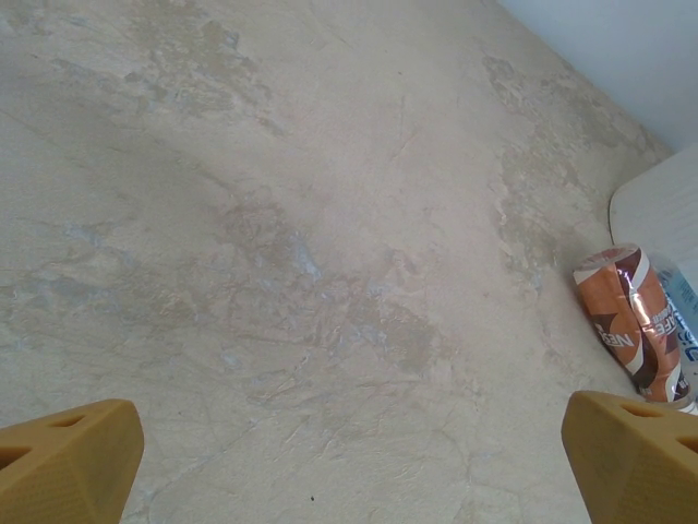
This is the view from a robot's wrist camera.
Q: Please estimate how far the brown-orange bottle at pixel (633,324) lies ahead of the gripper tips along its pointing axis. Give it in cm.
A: 23
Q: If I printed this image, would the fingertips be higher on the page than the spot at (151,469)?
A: yes
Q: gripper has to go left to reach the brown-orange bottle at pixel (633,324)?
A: no
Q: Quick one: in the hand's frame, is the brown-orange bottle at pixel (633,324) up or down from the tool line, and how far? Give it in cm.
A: down by 13
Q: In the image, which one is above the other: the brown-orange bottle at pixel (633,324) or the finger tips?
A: the brown-orange bottle at pixel (633,324)
